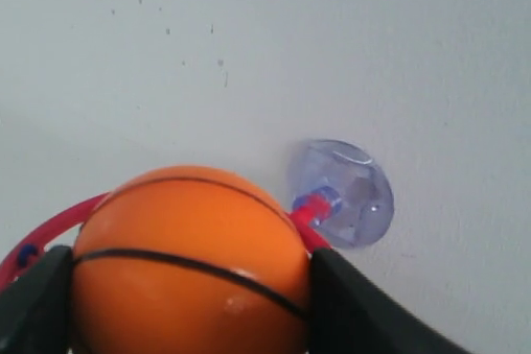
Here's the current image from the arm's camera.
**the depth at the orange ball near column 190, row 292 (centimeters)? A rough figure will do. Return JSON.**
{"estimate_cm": 9}

